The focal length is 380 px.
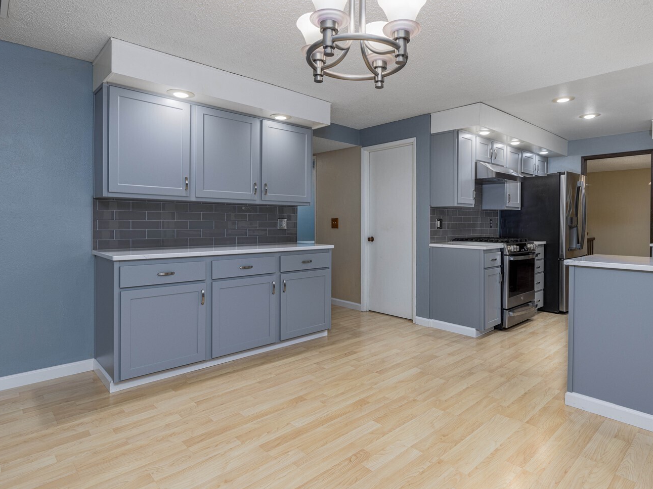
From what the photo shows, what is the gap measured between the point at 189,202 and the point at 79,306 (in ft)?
3.73

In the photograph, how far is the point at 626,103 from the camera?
3741mm

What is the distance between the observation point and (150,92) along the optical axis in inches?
117

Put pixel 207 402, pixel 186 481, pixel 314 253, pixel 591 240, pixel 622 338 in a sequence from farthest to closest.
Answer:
1. pixel 591 240
2. pixel 314 253
3. pixel 207 402
4. pixel 622 338
5. pixel 186 481

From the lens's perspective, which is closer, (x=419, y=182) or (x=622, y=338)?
(x=622, y=338)

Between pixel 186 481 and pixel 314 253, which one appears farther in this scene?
pixel 314 253

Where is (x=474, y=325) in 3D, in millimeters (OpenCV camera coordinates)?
(1528, 826, 3890)

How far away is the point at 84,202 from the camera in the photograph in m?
3.06

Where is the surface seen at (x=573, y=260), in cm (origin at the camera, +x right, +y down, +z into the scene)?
(158, 10, 236)

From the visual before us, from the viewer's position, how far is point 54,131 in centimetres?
293

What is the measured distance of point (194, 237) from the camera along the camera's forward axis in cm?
354

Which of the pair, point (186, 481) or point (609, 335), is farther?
point (609, 335)

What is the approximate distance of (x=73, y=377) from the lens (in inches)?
119

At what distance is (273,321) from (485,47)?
2.72 m

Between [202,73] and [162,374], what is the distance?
2.30m

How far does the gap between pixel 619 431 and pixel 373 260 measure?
124 inches

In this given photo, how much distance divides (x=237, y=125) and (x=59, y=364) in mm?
2317

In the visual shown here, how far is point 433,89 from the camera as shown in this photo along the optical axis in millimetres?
3395

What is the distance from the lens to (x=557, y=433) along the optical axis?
2092 mm

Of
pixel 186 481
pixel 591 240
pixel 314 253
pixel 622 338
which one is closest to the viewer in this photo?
pixel 186 481

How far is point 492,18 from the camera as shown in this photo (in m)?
2.16

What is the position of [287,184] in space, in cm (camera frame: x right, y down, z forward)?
(-38, -59, 378)

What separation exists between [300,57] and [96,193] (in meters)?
1.85
